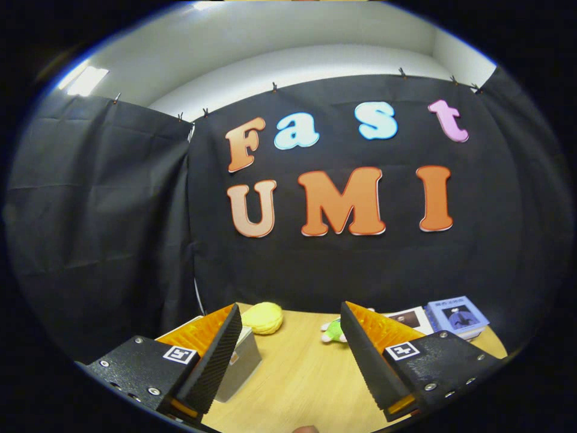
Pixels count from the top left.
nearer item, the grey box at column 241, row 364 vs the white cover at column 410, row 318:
the grey box
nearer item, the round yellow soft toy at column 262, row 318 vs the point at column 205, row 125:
the round yellow soft toy at column 262, row 318
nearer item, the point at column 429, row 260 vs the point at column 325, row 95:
the point at column 429, row 260
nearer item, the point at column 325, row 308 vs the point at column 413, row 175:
the point at column 413, row 175
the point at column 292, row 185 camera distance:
88 cm
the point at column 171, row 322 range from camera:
79 cm
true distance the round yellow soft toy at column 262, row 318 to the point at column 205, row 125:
130 cm
